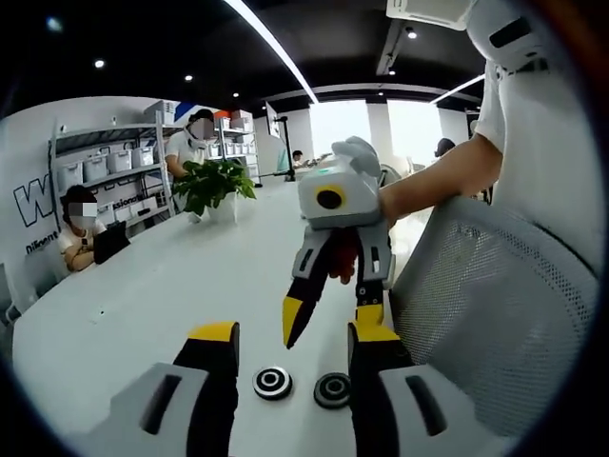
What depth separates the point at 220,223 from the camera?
841mm

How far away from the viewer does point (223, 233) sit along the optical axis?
2.312 ft

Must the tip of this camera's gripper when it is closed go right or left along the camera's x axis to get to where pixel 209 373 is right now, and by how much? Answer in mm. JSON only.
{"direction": "left", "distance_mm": 38}

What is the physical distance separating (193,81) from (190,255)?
4.021 meters

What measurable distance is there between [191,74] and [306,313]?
4185mm

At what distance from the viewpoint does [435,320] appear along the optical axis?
194mm

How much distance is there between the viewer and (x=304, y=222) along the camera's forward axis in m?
0.715

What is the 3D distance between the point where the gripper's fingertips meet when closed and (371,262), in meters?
0.086

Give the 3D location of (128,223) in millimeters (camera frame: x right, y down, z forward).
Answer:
(-1886, -92, 1609)

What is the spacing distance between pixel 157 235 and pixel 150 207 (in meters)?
1.842

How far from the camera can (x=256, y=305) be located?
1.072ft

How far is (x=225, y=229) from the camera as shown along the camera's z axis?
2.453 feet

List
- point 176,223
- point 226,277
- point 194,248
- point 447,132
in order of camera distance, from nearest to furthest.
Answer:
point 226,277, point 194,248, point 176,223, point 447,132

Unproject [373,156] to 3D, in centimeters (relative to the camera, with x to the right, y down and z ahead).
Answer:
(6.8, -7.0, 17.0)

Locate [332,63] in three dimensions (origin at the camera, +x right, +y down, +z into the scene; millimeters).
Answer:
(692, -3687, 3230)

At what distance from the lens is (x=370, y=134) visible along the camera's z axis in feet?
16.677

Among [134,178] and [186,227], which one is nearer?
[186,227]

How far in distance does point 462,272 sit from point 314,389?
0.703 ft

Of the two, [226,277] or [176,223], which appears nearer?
[226,277]

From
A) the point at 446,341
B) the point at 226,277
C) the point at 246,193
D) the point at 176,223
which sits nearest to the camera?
the point at 446,341

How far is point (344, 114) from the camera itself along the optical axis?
5046mm

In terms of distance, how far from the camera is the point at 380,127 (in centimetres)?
496.0

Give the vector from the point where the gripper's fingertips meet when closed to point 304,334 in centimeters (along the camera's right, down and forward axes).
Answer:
(0.2, 8.6, 14.1)

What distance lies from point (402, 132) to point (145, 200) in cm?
624.3

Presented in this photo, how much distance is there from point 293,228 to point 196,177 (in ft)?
1.508

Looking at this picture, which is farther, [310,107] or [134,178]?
[310,107]

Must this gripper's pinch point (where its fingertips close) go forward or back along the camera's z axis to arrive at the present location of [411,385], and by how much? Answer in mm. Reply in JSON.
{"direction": "back", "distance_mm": 67}
